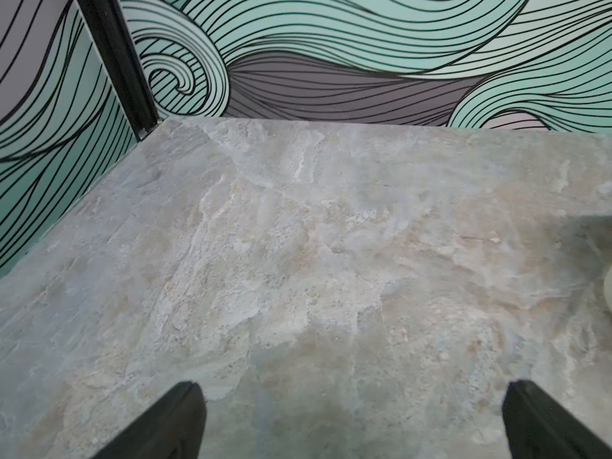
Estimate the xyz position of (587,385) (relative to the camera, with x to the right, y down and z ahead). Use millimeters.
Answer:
(171, 89, 169)

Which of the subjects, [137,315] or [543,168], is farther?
[543,168]

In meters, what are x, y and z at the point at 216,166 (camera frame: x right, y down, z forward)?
(-0.098, -0.068, 0.377)

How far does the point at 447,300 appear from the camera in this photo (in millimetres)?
222

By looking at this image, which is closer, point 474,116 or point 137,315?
point 137,315

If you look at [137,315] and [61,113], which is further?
[61,113]

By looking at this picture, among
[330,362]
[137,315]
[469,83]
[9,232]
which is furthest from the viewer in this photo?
[469,83]

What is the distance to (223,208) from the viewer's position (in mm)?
322

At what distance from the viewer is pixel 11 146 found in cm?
34.6

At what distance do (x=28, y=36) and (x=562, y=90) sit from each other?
0.639 metres

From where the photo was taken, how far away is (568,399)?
6.53 inches

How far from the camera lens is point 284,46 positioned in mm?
430

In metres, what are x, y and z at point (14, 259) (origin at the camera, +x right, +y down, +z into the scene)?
(-0.283, 0.026, 0.360)

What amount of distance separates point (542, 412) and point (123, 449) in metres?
0.097

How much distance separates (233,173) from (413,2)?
0.982ft

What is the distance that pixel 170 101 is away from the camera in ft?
1.633

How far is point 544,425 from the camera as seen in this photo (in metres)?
0.069

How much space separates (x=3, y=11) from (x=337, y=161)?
0.333m

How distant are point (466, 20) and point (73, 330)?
0.498 meters

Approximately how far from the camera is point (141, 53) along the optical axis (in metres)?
0.464

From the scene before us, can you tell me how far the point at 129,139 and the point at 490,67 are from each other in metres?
0.518

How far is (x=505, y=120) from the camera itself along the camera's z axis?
0.433 metres

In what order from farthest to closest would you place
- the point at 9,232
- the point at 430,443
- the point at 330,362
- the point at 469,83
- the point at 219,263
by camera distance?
the point at 469,83
the point at 9,232
the point at 219,263
the point at 330,362
the point at 430,443
